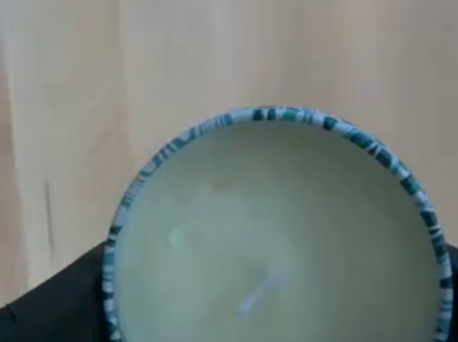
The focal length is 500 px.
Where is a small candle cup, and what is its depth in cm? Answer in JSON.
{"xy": [276, 274], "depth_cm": 8.9}
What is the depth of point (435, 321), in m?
0.081
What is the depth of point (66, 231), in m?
0.182
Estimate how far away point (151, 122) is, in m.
0.176
